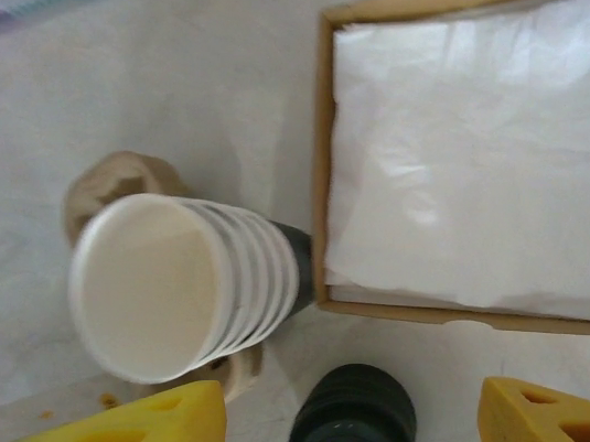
Question: left or right for the napkin box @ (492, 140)
Answer: right

Question: How far must I push the gripper forward so the fingertips line up with the napkin box? Answer in m.
Answer: about 0.225 m

